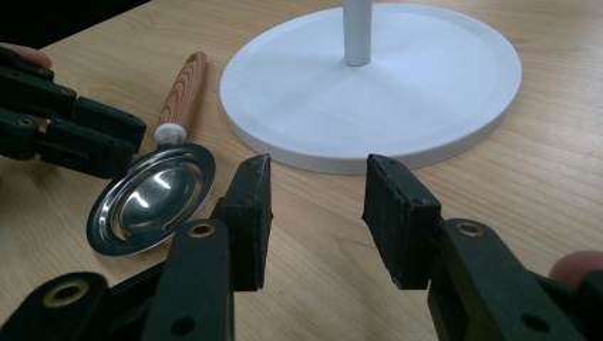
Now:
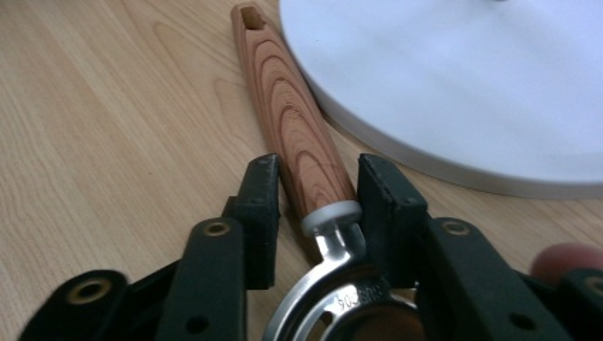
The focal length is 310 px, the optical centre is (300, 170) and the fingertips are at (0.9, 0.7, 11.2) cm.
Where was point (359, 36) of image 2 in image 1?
[271, 98]
